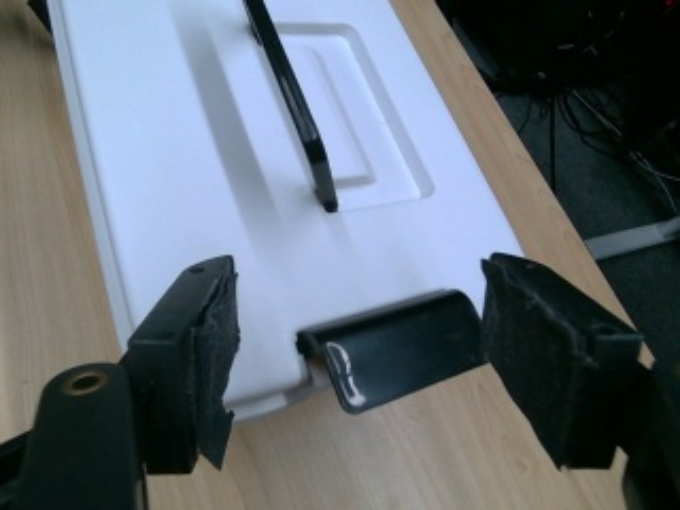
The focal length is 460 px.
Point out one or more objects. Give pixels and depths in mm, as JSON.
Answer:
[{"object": "lid", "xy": [192, 160], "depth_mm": 182}]

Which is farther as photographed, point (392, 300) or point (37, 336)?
point (37, 336)

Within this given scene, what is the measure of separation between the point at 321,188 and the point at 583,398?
12.7 cm

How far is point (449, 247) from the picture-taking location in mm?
210

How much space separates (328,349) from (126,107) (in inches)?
4.90

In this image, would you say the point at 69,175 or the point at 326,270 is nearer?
the point at 326,270

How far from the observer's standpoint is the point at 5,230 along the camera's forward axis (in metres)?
0.287

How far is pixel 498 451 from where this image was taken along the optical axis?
33.3 cm

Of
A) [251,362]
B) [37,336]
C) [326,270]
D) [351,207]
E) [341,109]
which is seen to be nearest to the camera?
[251,362]

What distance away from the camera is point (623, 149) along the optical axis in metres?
1.519

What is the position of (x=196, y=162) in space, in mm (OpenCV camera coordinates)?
(-57, -37, 182)

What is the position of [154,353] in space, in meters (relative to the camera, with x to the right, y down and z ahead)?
(-0.027, 0.014, 0.067)

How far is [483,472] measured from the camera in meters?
0.323

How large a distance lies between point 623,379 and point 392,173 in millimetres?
165

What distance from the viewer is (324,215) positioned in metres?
0.193

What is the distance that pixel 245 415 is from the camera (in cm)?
16.0

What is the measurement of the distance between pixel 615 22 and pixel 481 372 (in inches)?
61.83

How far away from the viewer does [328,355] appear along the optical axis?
0.158m
